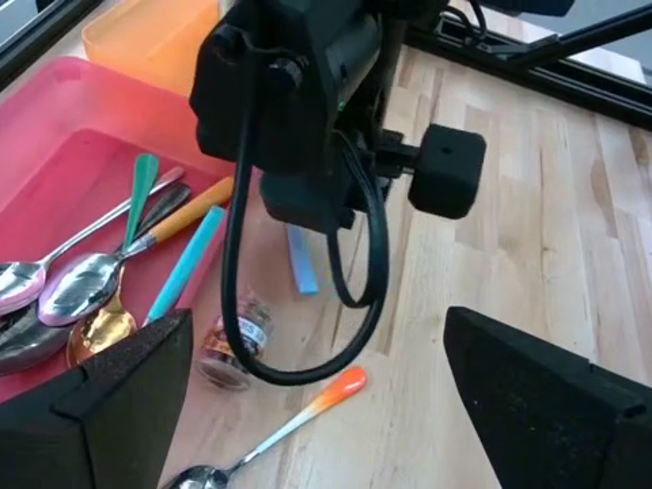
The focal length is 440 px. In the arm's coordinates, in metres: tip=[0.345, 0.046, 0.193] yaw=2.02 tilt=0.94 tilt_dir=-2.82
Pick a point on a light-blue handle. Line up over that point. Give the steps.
Light-blue handle: at (190, 257)
Where the gripper would land: (240, 455)
Error right in the picture ≈ -0.047 m
Error up in the picture ≈ 0.136 m
Picture right, in the arm's axes = (cos(yaw), sin(yaw)) = (cos(2.02), sin(2.02)) = (-0.434, 0.901)
Picture up, in the arm's axes = (-sin(yaw), cos(yaw)) = (-0.901, -0.434)
Move = error right × picture right + error up × picture up = -0.047 × (-0.434, 0.901) + 0.136 × (-0.901, -0.434) = (-0.102, -0.101) m
Goal = tip + move = (0.345, 0.046) + (-0.102, -0.101) = (0.243, -0.055) m
Distance to move = √((-0.102)² + (-0.101)²) = 0.144 m
Already lined up (within 0.02 m)? 0.144 ≥ 0.02, so no
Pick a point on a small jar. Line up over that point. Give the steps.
Small jar: at (218, 366)
Where the gripper would land: (240, 455)
Error right in the picture ≈ -0.020 m
Error up in the picture ≈ 0.046 m
Picture right, in the arm's axes = (cos(yaw), sin(yaw)) = (cos(2.02), sin(2.02)) = (-0.434, 0.901)
Picture up, in the arm's axes = (-sin(yaw), cos(yaw)) = (-0.901, -0.434)
Move = error right × picture right + error up × picture up = -0.020 × (-0.434, 0.901) + 0.046 × (-0.901, -0.434) = (-0.033, -0.038) m
Goal = tip + move = (0.345, 0.046) + (-0.033, -0.038) = (0.312, 0.008) m
Distance to move = √((-0.033)² + (-0.038)²) = 0.050 m
Already lined up (within 0.02 m)? 0.050 ≥ 0.02, so no
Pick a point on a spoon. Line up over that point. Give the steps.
Spoon: at (3, 287)
Where the gripper would land: (240, 455)
Error right in the picture ≈ -0.165 m
Error up in the picture ≈ 0.094 m
Picture right, in the arm's axes = (cos(yaw), sin(yaw)) = (cos(2.02), sin(2.02)) = (-0.434, 0.901)
Picture up, in the arm's axes = (-sin(yaw), cos(yaw)) = (-0.901, -0.434)
Move = error right × picture right + error up × picture up = -0.165 × (-0.434, 0.901) + 0.094 × (-0.901, -0.434) = (-0.013, -0.189) m
Goal = tip + move = (0.345, 0.046) + (-0.013, -0.189) = (0.332, -0.143) m
Distance to move = √((-0.013)² + (-0.189)²) = 0.189 m
Already lined up (within 0.02 m)? 0.189 ≥ 0.02, so no
